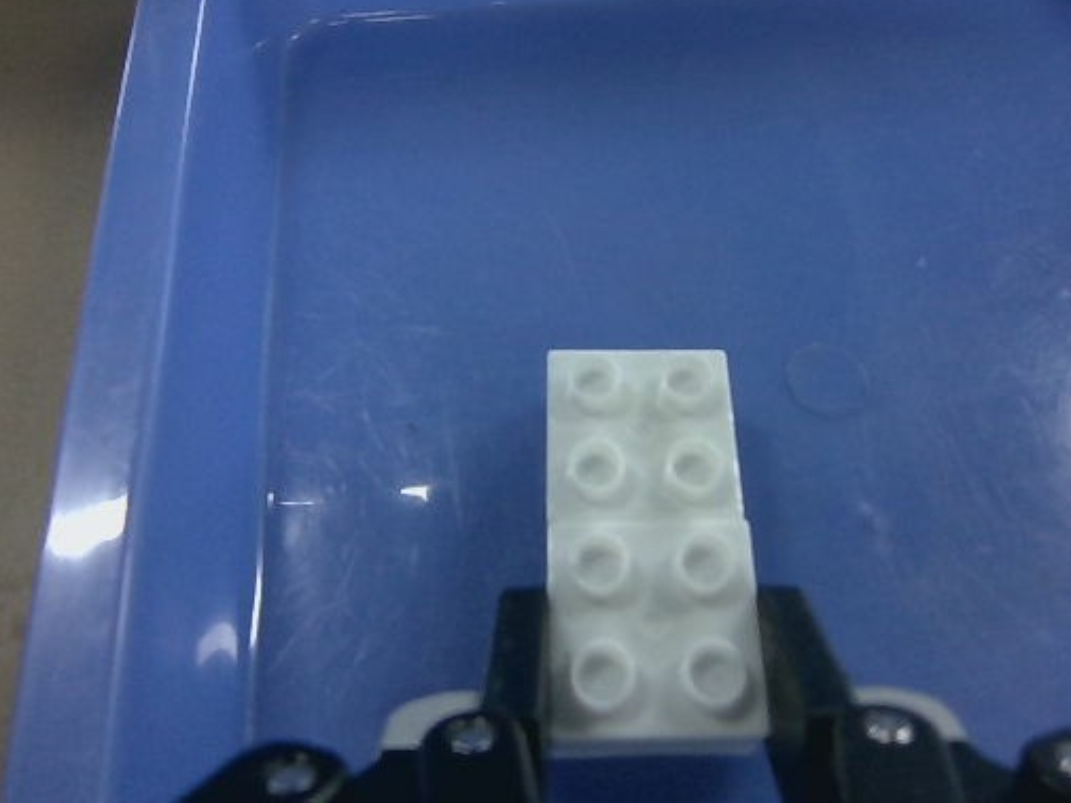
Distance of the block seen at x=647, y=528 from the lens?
I'd say 15.5 centimeters.

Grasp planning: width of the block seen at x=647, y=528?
roughly 3.2 centimeters

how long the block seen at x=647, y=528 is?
It's about 6.5 centimeters long.

